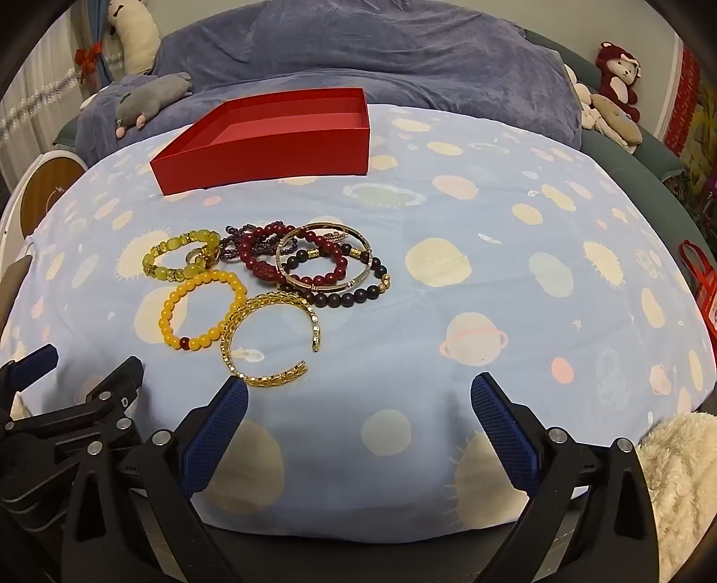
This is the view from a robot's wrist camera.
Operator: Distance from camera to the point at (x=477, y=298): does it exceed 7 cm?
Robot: yep
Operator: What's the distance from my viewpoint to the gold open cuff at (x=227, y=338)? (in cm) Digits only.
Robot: 14.8
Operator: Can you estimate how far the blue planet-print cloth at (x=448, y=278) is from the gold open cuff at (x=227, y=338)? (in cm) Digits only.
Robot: 14.5
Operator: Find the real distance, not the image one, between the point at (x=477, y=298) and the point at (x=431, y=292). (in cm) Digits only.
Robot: 3.1
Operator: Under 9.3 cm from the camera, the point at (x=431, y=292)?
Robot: nope
